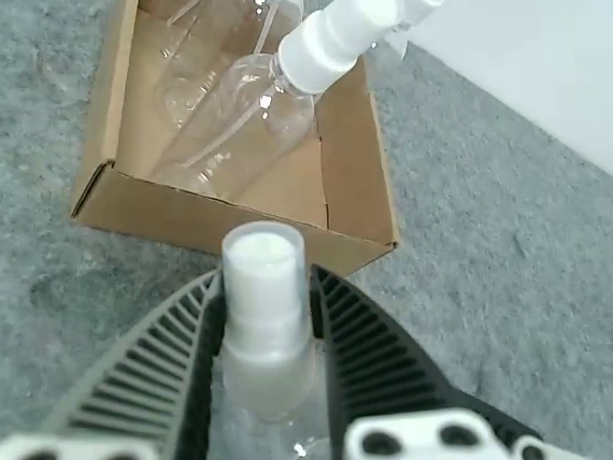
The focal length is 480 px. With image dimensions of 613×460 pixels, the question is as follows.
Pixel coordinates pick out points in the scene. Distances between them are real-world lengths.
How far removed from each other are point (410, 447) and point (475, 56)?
0.587 meters

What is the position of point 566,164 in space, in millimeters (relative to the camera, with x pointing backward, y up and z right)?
(-654, 86, 343)

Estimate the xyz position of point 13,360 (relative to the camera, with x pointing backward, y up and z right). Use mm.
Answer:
(-206, -56, -125)

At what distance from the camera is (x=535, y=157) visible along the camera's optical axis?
612 millimetres

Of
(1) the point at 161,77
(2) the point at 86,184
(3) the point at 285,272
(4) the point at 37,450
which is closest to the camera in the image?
(4) the point at 37,450

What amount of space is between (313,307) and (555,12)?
1.762ft

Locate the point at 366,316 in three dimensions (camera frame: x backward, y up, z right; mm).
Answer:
(-109, -19, 13)

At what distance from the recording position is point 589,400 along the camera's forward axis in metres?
0.448

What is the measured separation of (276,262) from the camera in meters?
0.121

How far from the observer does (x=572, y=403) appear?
432mm

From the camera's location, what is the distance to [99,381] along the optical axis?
87mm

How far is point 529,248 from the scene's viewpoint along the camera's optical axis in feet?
1.670

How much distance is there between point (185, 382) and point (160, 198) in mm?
159

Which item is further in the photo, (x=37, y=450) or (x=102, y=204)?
(x=102, y=204)

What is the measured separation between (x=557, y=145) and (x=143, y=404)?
2.302 ft

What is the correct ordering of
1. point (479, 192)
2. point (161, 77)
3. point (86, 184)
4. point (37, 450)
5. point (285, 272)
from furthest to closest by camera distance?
1. point (479, 192)
2. point (161, 77)
3. point (86, 184)
4. point (285, 272)
5. point (37, 450)

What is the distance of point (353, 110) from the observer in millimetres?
382

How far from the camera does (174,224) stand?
25.6 cm

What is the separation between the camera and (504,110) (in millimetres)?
625

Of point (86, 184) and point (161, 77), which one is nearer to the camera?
point (86, 184)

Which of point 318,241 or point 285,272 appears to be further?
point 318,241

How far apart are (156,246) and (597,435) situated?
0.411m

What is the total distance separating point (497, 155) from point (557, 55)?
136 millimetres
